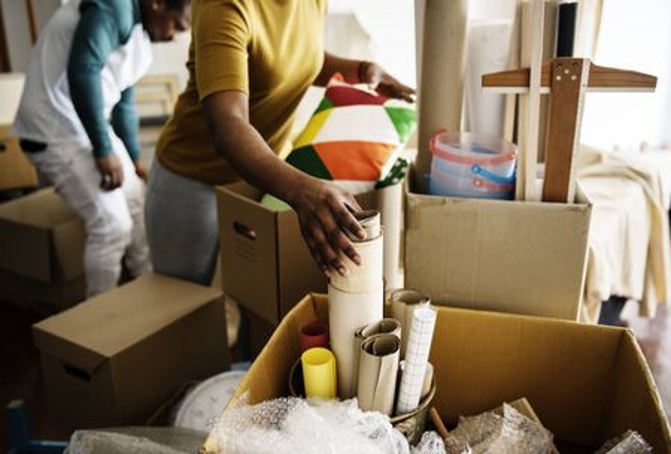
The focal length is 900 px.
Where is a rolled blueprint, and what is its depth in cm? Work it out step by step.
Location: (483, 64)
Opposite edges: (480, 133), (491, 21)
Apparent size = sqrt((491 - 480)^2 + (133 - 21)^2) = 113 px
Actual size: about 28.5 cm
Distance from the camera = focal length * actual size / apparent size = 900 * 28.5 / 113 = 227.0 cm
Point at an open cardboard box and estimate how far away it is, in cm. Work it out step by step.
Location: (498, 253)
Opposite edges: (406, 242), (586, 265)
Apparent size = sqrt((586 - 406)^2 + (265 - 242)^2) = 181 px
Actual size: about 33.5 cm
Distance from the camera = focal length * actual size / apparent size = 900 * 33.5 / 181 = 166.6 cm
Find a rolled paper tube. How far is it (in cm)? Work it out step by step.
Location: (346, 330)
Opposite edges: (340, 397), (355, 293)
Apparent size = sqrt((355 - 340)^2 + (397 - 293)^2) = 105 px
Actual size: about 18.0 cm
Distance from the camera = focal length * actual size / apparent size = 900 * 18.0 / 105 = 154.3 cm
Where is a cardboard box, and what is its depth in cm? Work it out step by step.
Location: (130, 350)
Opposite edges: (46, 389), (222, 308)
Apparent size = sqrt((222 - 46)^2 + (389 - 308)^2) = 194 px
Actual size: about 47.7 cm
Distance from the camera = focal length * actual size / apparent size = 900 * 47.7 / 194 = 221.3 cm
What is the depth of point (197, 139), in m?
2.25
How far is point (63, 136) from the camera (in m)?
2.92
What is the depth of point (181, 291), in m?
2.34
